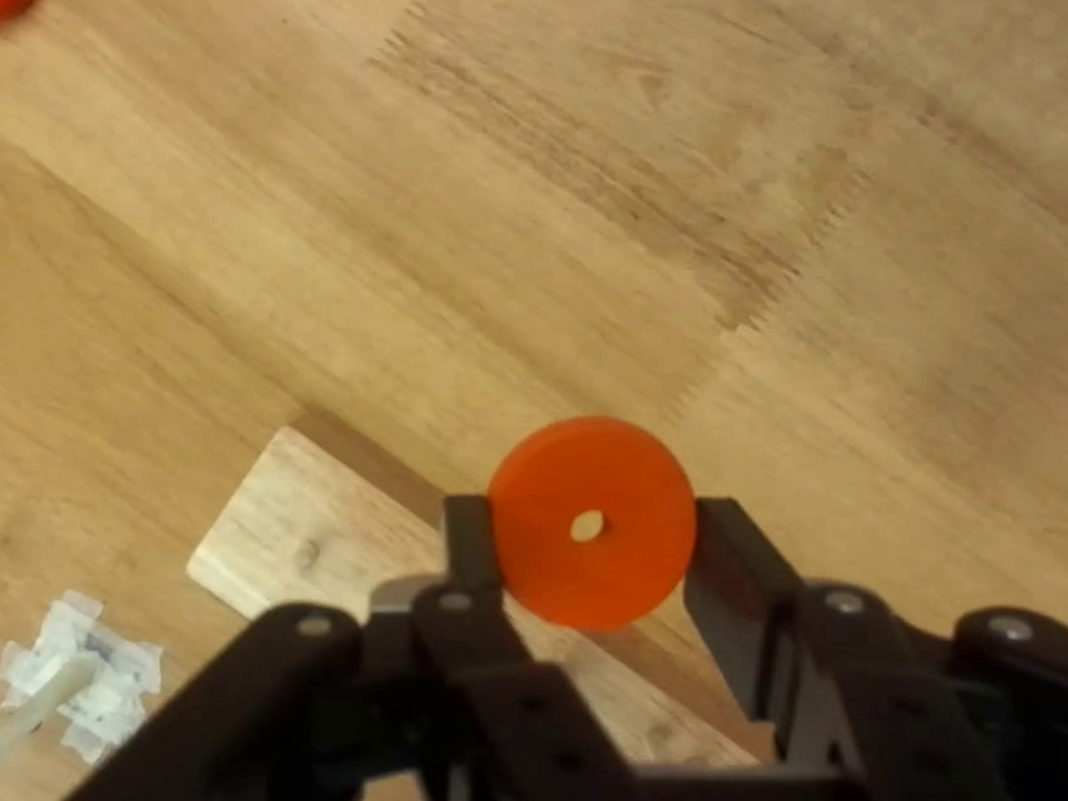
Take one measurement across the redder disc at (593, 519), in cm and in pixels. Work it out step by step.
True span ≈ 3.8 cm
Edge pixels: (579, 418), (610, 628)
Apparent span = √((610 − 579)² + (628 − 418)²) = 212 px
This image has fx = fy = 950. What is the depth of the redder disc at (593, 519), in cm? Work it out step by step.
Depth = focal length × true span ÷ apparent span = 950 × 3.8 ÷ 212 = 17.0 cm
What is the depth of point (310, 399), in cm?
28.1
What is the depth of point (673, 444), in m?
0.277
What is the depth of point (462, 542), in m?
0.148
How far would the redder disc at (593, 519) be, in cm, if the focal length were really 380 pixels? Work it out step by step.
Depth = focal length × true span ÷ apparent span = 380 × 3.8 ÷ 212 = 6.8 cm
